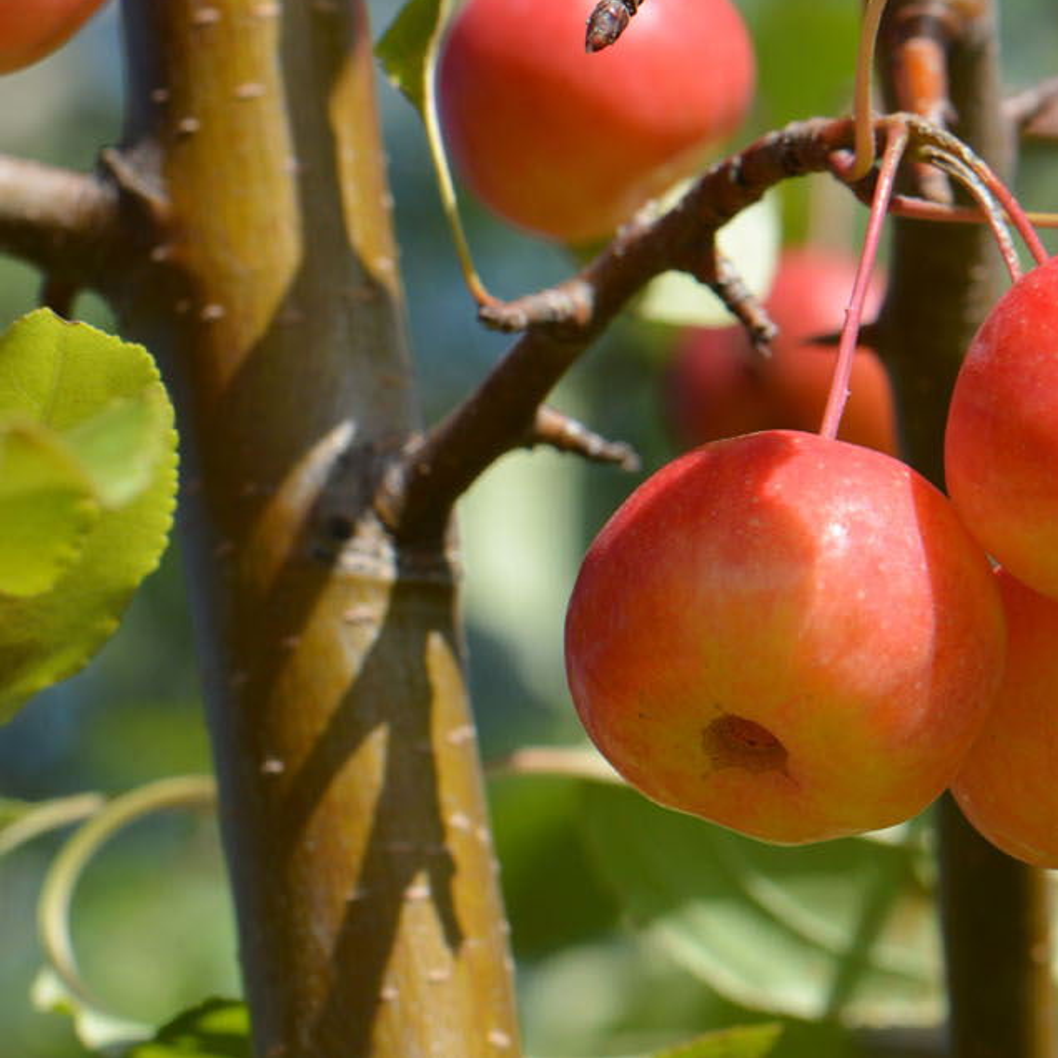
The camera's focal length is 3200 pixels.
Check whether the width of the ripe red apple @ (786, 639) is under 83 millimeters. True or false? true
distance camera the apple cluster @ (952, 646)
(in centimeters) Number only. 29.6
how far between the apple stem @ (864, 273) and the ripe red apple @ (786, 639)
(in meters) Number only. 0.035
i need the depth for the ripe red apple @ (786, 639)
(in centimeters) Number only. 29.1
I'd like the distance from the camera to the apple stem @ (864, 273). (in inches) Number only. 11.6
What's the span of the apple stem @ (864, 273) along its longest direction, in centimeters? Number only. 2.9
